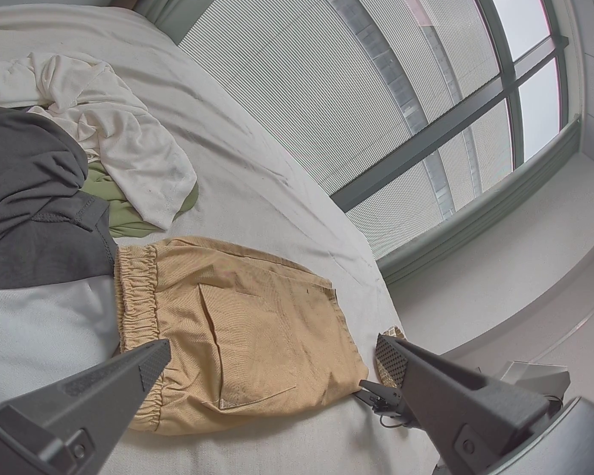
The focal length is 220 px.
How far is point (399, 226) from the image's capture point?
1.70m

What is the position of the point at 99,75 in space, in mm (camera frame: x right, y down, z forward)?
(-233, -199, 162)

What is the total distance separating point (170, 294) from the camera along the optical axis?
167mm

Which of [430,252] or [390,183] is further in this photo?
[430,252]

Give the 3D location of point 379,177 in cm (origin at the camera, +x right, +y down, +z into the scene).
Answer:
(54.4, -38.5, 139.5)

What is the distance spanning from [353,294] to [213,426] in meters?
0.61

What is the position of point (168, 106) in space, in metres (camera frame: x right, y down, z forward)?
(-0.265, -0.279, 0.372)

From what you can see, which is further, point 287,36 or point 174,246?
point 287,36

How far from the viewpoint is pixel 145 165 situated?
23.2cm

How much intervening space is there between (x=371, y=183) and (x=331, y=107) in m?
0.55

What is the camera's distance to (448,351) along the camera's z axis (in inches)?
61.22

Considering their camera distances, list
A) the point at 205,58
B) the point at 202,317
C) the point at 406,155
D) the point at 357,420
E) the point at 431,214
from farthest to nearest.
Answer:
1. the point at 431,214
2. the point at 406,155
3. the point at 205,58
4. the point at 357,420
5. the point at 202,317

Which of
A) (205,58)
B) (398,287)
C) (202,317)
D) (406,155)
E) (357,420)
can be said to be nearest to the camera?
(202,317)

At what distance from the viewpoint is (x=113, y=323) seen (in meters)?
0.13

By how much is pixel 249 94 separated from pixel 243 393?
1.21m

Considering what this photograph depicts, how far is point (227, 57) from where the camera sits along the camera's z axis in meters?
0.84

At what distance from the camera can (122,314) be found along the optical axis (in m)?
0.13

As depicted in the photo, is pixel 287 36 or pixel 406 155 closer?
pixel 287 36

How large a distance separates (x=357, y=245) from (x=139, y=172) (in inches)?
43.65

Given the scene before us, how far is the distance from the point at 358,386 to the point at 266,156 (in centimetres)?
71.2

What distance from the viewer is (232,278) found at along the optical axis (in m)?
0.25

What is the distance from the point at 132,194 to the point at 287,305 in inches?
10.66

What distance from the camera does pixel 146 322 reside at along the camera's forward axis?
0.445 ft
